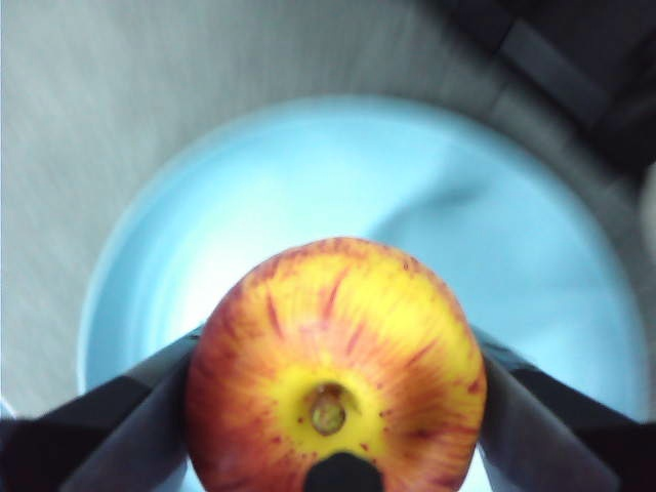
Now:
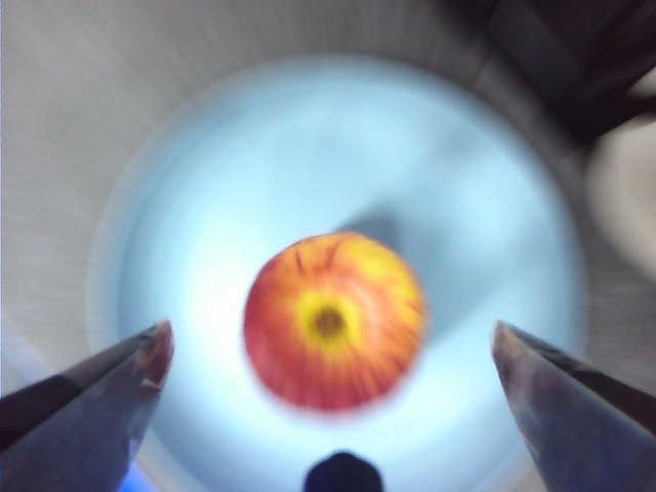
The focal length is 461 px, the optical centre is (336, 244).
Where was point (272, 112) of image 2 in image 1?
[269, 157]
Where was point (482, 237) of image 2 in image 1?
[509, 284]
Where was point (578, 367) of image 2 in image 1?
on the gripper
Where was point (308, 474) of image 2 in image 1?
out of view
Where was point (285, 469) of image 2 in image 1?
out of view
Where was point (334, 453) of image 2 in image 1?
out of view
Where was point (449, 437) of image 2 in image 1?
out of view
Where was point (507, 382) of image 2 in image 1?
on the gripper
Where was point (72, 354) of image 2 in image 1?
hidden
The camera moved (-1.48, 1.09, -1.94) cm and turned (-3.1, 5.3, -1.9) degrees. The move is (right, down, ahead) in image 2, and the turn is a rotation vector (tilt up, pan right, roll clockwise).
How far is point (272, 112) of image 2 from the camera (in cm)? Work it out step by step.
In image 1: (269, 157)
Lens distortion: small
With the camera's turn undone = (269, 157) rotated by (3.1, -5.3, 1.9) degrees = (227, 126)
Parallax in x = 227 - 272 = -45 px
Pixels from centre = 227 - 336 = -109 px
Depth = (focal length * move right - pixels from centre * move ahead) / parallax = (461 * (-1.48) - (-109) * (-1.94)) / (-45) = (-682.28 - 211.46) / (-45) = -893.74 / (-45) = 19.9 cm
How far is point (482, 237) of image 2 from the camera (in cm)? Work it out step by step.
In image 1: (509, 284)
Lens distortion: small
With the camera's turn undone = (509, 284) rotated by (3.1, -5.3, 1.9) degrees = (460, 263)
Parallax in y = 263 - 237 = 26 px
Pixels from centre = 263 - 244 = 19 px
Depth = (focal length * move down - pixels from centre * move ahead) / parallax = (461 * 1.09 - 19 * (-1.94)) / 26 = (502.49 - (-36.86)) / 26 = 539.35 / 26 = 20.7 cm
